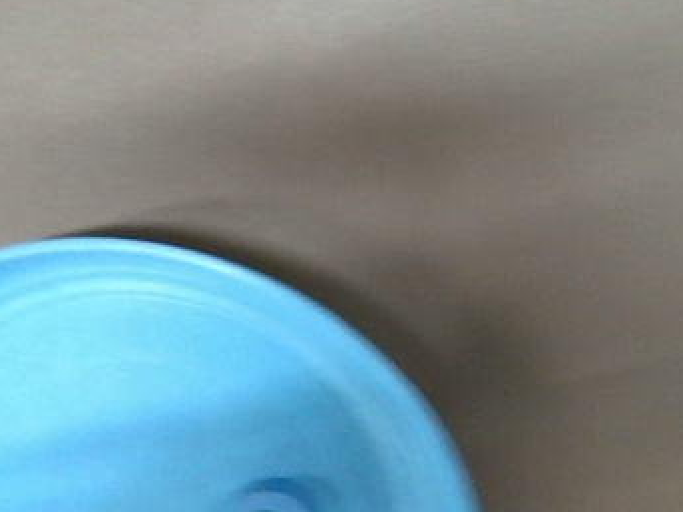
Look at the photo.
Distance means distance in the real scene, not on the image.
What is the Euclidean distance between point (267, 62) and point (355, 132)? It comes to 2.7 centimeters.
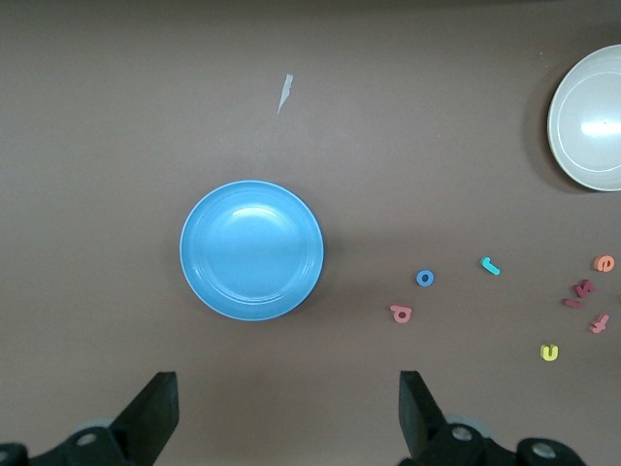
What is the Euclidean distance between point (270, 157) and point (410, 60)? It comes to 23.7 centimeters.
